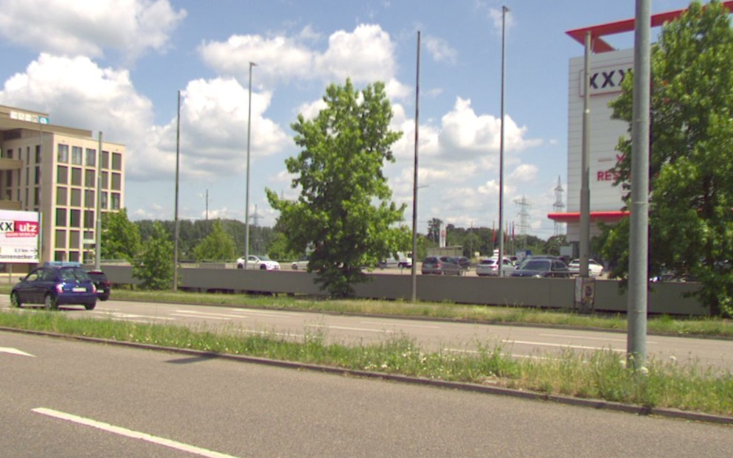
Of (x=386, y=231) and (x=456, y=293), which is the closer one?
(x=386, y=231)

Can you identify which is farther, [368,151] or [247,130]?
[247,130]

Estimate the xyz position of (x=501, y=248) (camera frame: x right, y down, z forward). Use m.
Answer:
(6.49, 0.90, 35.86)

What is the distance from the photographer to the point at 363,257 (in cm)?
3377

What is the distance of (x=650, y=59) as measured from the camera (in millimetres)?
8144

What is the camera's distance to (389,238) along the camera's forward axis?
33282mm

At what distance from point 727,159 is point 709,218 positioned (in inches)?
103

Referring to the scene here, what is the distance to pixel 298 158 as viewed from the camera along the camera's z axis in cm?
3514

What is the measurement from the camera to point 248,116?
4649 centimetres

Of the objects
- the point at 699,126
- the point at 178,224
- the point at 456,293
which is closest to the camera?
the point at 699,126

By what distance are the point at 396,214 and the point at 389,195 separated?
184 centimetres

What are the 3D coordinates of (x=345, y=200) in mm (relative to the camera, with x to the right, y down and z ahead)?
(-1009, -1272, 34288)

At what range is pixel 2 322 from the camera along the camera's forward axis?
49.8 ft

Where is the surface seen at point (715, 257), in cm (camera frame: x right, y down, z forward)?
(1150, 89, 2492)

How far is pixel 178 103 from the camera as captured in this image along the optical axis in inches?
1645

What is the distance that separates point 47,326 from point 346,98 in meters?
23.2

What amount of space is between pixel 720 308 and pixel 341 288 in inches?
621

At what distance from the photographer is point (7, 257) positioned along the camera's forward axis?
59.8m

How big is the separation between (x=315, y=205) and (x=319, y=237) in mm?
1453

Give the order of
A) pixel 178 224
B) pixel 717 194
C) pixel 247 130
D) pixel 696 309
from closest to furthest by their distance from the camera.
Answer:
pixel 717 194
pixel 696 309
pixel 178 224
pixel 247 130

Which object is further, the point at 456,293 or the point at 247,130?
the point at 247,130

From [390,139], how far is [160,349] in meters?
24.5

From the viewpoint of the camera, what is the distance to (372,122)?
35.2m
